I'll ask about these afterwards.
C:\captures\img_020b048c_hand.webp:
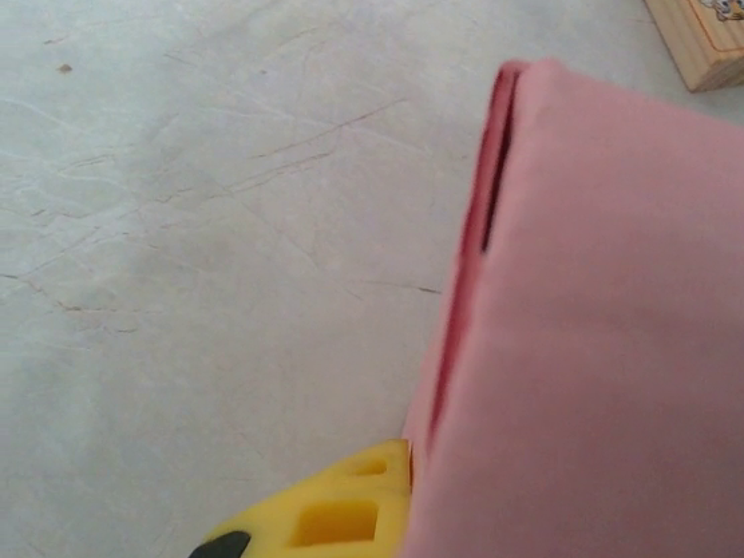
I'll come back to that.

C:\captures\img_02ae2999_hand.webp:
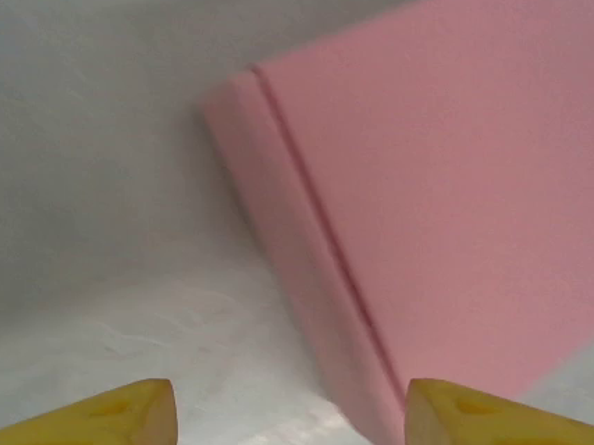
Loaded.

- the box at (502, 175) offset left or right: Right: 5.4cm.
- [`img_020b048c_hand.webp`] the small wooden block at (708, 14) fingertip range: 15.9cm.
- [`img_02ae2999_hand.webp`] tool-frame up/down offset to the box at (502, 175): Up: 1.8cm.
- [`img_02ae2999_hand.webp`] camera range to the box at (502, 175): 13.8cm.
